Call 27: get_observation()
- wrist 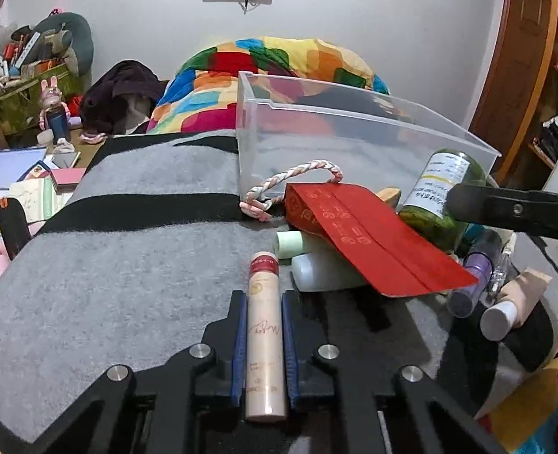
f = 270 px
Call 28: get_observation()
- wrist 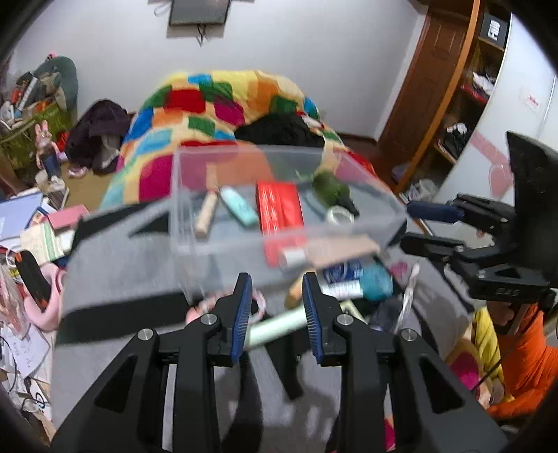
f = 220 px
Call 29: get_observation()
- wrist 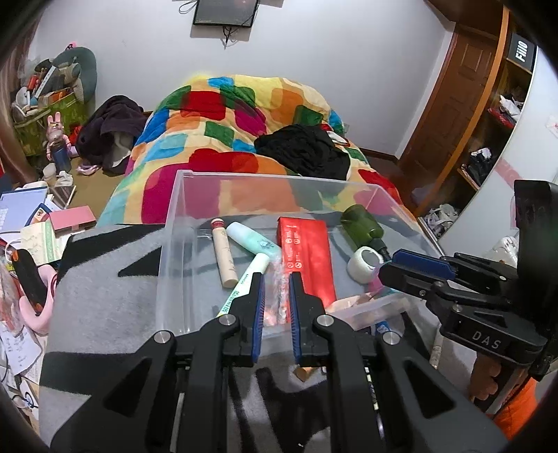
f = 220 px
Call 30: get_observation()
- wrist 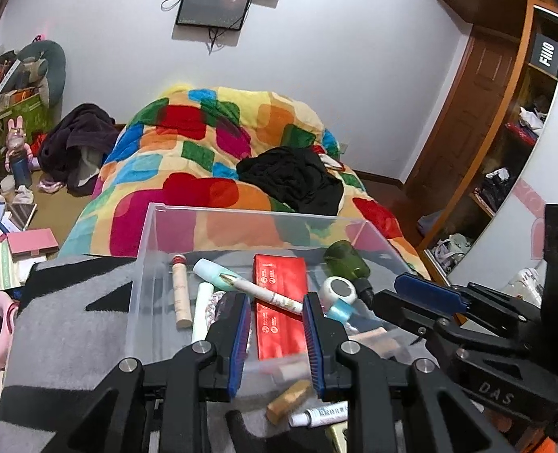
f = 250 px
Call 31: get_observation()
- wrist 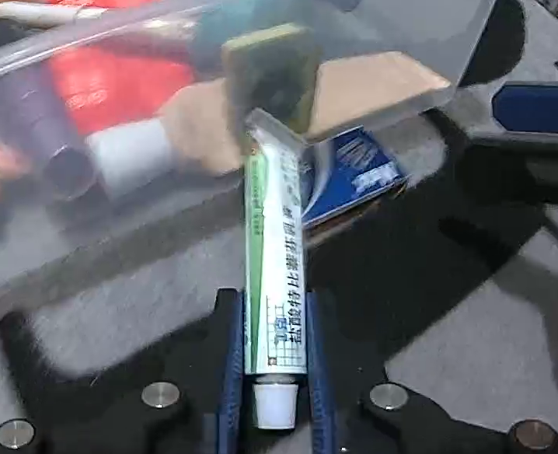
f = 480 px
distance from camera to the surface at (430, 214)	15.4 cm
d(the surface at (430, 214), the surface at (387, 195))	1.6 cm
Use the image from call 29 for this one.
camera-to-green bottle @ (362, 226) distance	25.5 cm
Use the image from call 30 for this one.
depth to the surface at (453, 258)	125.9 cm
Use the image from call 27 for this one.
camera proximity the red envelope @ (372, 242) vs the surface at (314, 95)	the red envelope @ (372, 242)
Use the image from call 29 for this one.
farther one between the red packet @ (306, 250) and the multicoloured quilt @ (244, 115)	the multicoloured quilt
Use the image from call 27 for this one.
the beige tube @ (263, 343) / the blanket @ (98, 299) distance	8.7 cm
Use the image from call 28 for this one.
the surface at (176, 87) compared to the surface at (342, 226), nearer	the surface at (342, 226)
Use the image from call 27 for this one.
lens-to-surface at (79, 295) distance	10.9 cm
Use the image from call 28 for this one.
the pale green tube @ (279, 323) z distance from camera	16.3 cm
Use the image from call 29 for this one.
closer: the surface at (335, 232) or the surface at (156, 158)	the surface at (335, 232)
